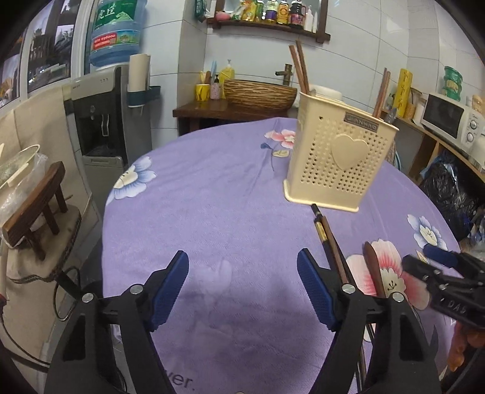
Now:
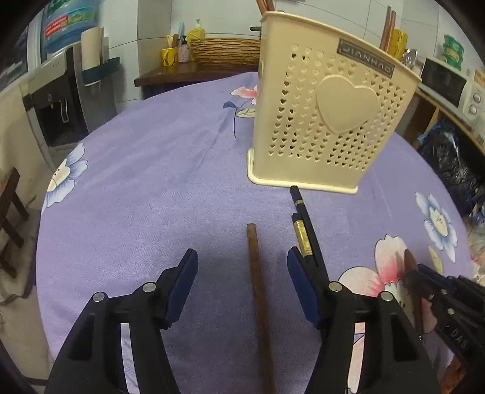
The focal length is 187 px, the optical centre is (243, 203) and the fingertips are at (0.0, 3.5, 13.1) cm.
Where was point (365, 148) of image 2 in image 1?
[361, 179]
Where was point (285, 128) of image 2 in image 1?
[312, 166]
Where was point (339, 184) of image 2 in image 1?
[345, 204]
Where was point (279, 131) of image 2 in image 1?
[308, 168]
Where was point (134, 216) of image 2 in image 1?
[210, 213]
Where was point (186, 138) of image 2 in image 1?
[239, 168]
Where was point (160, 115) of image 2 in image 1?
[212, 148]
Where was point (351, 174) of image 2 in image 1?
[353, 197]
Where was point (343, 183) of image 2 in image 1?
[348, 204]
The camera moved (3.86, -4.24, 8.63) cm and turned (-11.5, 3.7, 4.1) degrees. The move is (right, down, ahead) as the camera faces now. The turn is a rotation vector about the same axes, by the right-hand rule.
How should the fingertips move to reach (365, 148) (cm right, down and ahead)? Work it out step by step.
In image 1: (361, 179)
Lens distortion: too large to triangulate
Depth ~ 14.6 cm
Right of the camera ~ 11.8 cm
Down from the camera ~ -5.2 cm
From the fingertips = (right, down, depth) - fingertips = (11.8, -5.2, 14.6) - (0.0, 3.5, 13.1) = (11.8, -8.7, 1.5) cm
Between the fingers? no
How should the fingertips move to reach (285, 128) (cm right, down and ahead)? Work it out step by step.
In image 1: (312, 166)
Lens distortion: too large to triangulate
Depth ~ 13.7 cm
Right of the camera ~ 3.4 cm
Down from the camera ~ -5.9 cm
From the fingertips = (right, down, depth) - fingertips = (3.4, -5.9, 13.7) - (0.0, 3.5, 13.1) = (3.4, -9.4, 0.6) cm
Between the fingers? no
